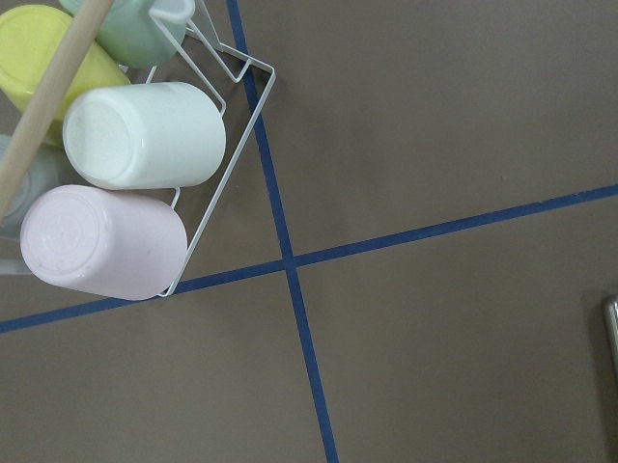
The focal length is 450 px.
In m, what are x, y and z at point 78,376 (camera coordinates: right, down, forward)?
(-0.209, 0.129, 0.405)

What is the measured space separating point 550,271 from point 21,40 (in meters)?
0.435

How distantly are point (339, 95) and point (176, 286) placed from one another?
231 millimetres

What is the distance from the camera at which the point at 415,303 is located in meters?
0.404

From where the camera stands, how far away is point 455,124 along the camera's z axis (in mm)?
412

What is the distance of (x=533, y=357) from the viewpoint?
1.311 ft

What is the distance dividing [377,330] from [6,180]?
30.0cm

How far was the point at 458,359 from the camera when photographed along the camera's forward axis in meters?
0.401

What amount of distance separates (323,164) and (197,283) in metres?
0.158

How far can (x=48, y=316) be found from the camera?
1.341ft

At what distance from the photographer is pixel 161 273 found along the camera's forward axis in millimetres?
300

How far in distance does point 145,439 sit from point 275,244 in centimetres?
21.0

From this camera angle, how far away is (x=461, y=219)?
408mm

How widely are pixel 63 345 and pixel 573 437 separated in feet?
1.521

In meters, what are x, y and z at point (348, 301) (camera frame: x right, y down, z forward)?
(0.035, 0.061, 0.406)

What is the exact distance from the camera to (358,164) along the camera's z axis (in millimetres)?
412

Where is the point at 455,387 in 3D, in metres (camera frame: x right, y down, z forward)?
(0.130, 0.136, 0.400)

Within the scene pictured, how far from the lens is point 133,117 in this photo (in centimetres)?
25.3
